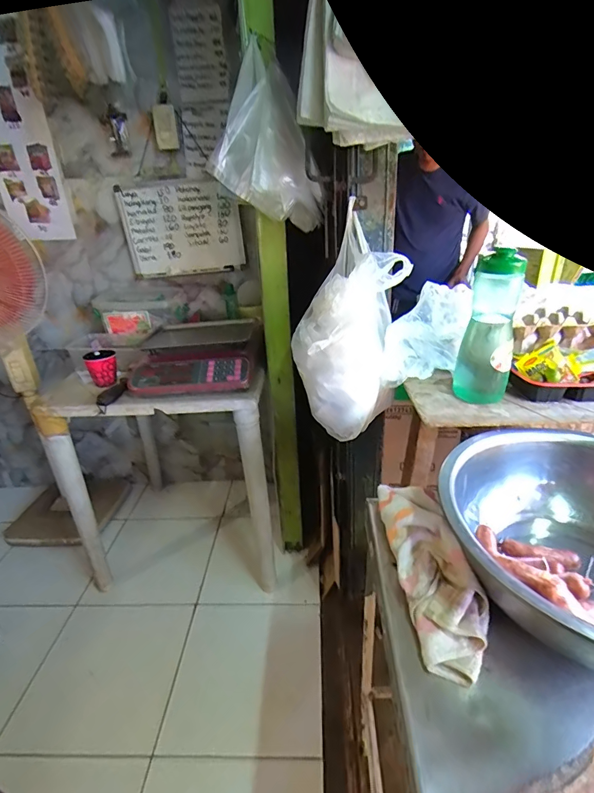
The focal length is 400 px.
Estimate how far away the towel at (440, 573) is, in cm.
56.1
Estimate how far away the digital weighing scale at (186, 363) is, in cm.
119.3
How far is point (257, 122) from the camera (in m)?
0.804
